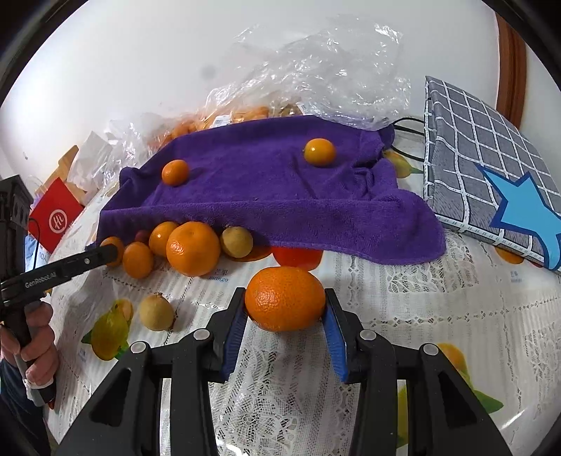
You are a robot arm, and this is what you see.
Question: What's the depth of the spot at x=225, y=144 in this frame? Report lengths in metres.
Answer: Around 0.316 m.

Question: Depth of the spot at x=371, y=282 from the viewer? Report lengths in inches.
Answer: Estimated at 5.3 in.

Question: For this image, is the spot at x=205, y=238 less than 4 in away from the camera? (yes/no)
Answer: no

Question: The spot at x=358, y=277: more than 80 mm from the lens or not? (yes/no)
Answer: yes

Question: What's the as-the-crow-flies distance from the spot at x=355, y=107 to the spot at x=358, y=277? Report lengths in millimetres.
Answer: They're about 246 mm apart.

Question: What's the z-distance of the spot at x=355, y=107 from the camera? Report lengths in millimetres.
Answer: About 254 mm.

